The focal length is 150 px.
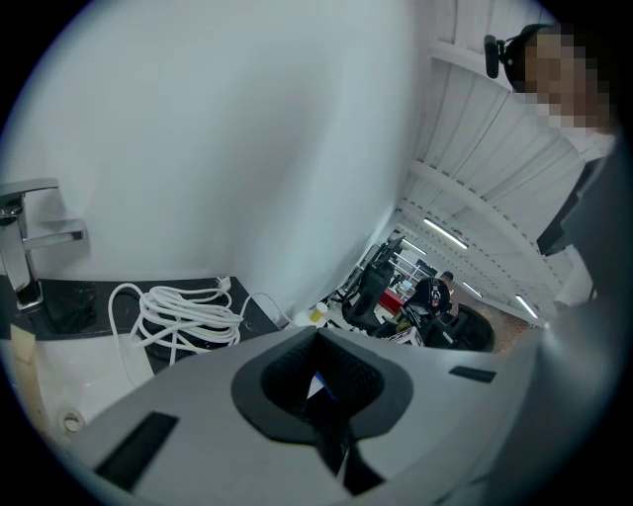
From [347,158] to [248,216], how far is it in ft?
2.283

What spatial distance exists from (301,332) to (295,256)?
0.934 metres

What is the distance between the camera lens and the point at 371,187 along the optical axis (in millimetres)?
1505

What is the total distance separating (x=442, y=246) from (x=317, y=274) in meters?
5.680

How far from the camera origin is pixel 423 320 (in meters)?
1.893

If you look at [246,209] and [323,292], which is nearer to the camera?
[246,209]

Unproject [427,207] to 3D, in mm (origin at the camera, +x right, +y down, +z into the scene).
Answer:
(3541, -1512, 4049)

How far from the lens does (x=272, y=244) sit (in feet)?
2.416

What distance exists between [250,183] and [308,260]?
33.72 inches

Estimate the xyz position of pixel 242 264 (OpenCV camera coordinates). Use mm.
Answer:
(-341, 48, 637)

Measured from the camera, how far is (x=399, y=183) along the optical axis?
280.3 cm

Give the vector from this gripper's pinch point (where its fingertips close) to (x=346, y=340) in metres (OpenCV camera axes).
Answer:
(0.010, 0.001, -0.025)

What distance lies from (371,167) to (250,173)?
3.803 ft

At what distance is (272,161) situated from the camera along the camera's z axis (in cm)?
46.2

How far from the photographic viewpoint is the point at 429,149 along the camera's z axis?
214.2 centimetres

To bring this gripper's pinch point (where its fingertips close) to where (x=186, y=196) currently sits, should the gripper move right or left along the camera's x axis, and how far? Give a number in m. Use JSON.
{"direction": "left", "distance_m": 0.355}

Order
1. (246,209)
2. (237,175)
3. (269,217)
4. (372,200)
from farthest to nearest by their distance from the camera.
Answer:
(372,200) → (269,217) → (246,209) → (237,175)

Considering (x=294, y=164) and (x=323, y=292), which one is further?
(x=323, y=292)

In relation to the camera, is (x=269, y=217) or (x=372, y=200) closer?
(x=269, y=217)

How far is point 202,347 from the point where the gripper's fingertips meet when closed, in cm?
38.3

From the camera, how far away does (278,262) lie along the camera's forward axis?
878 millimetres

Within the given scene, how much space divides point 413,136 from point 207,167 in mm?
2808

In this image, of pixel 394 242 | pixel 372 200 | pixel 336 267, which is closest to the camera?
pixel 372 200

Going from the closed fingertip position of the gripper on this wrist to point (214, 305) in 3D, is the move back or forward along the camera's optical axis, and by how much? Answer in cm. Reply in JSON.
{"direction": "forward", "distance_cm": 22.3}

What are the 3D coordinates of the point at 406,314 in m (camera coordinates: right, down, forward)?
(1.517, 1.038, 2.211)

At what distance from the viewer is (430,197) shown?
349.8 centimetres

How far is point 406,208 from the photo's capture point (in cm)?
464.2
